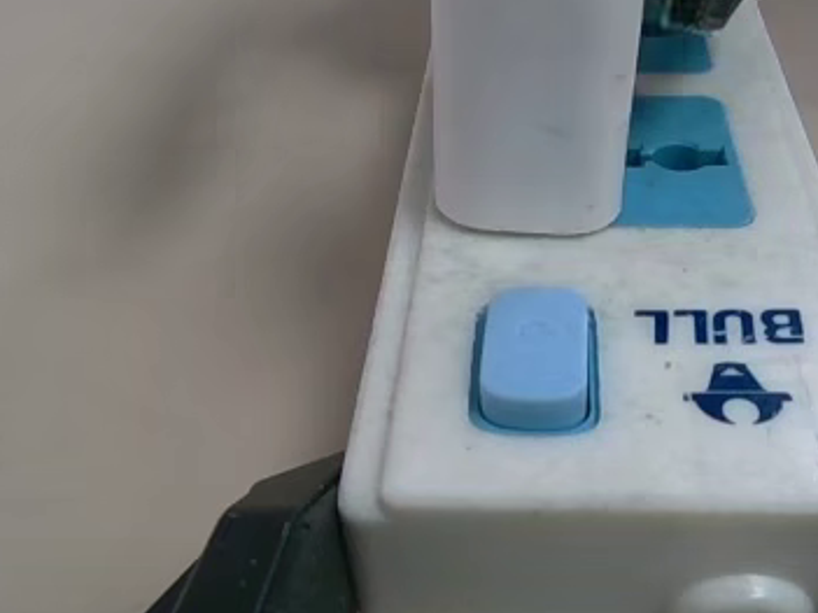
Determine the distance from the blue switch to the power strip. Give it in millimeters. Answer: 12 mm
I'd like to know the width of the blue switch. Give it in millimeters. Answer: 12 mm
